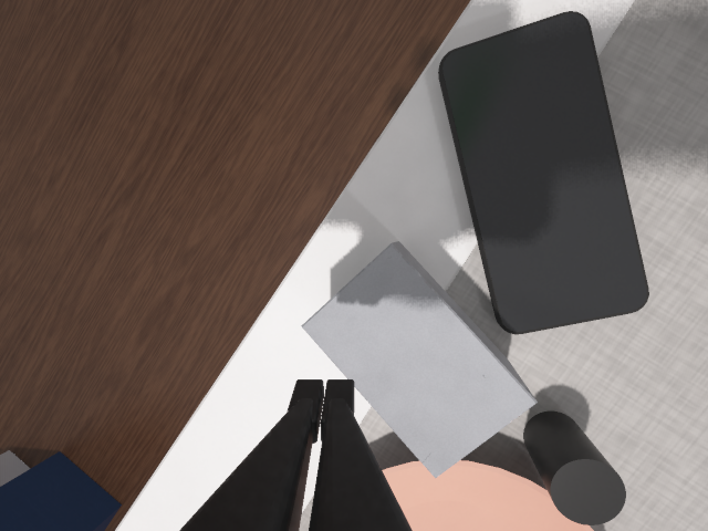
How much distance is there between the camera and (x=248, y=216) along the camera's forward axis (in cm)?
107.7

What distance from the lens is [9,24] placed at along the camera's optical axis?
1.163m

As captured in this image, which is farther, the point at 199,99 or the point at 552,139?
the point at 199,99

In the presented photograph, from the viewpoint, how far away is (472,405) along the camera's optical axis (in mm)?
165

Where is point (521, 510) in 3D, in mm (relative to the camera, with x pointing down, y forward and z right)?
(136, 212, 93)

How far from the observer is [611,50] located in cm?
19.7

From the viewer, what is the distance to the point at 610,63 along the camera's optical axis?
0.647 feet

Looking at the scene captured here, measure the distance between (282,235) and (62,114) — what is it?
0.783 metres

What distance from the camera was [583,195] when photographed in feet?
0.645

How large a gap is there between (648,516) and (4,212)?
1.656 meters

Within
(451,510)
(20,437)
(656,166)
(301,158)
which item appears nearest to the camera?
(656,166)

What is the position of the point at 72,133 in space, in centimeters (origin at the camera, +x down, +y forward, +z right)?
(-40.0, 115.4, -85.1)

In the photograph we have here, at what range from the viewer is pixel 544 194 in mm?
200

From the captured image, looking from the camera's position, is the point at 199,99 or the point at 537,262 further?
the point at 199,99

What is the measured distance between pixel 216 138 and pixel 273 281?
0.433 metres

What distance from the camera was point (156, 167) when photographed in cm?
111.4

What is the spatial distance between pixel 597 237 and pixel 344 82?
94.1 centimetres
